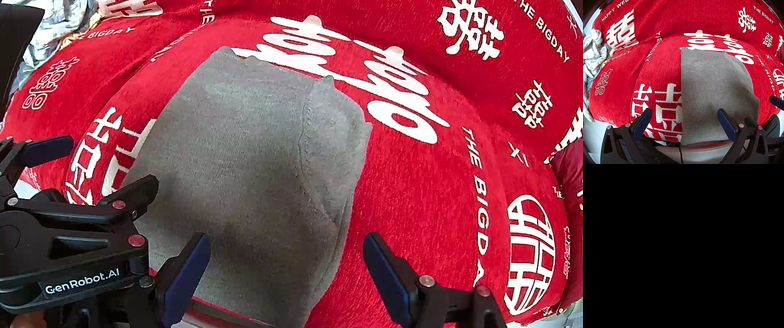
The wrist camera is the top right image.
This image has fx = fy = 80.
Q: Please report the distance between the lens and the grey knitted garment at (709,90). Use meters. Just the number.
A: 0.157
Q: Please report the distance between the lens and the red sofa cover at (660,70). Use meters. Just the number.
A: 0.256
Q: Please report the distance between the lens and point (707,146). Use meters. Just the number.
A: 0.185
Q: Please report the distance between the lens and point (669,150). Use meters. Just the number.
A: 0.192
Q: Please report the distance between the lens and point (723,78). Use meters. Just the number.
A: 0.168
